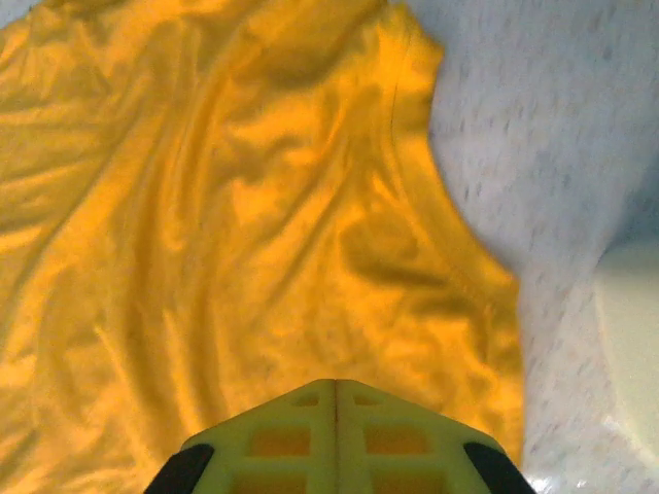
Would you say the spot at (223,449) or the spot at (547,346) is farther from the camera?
The spot at (547,346)
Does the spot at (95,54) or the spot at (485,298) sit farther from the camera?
The spot at (95,54)
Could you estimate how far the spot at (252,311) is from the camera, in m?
0.251 m
